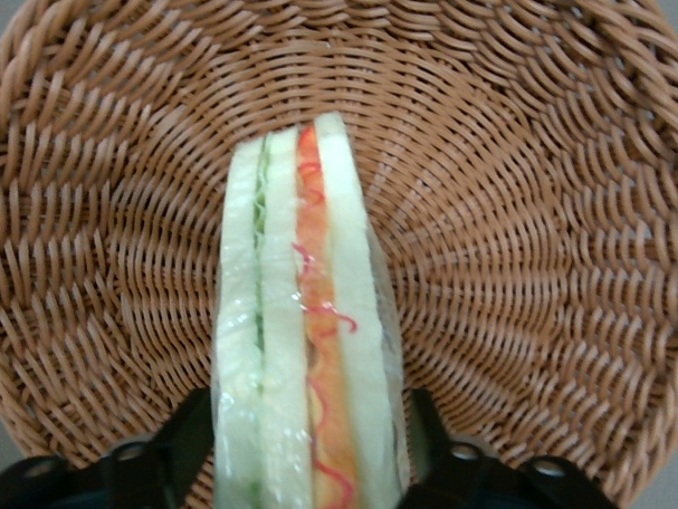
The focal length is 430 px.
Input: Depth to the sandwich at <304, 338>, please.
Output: 12.3 centimetres.
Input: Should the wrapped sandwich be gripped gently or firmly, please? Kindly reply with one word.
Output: Gently
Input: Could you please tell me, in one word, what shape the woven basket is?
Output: Round
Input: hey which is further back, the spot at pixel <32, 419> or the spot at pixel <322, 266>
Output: The spot at pixel <32, 419>.
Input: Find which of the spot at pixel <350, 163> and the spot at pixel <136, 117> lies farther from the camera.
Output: The spot at pixel <136, 117>.
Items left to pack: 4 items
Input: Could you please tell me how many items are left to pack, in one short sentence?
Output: There are 4 items left to pack.
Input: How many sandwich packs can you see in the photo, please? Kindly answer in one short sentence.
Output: There is one sandwich pack.
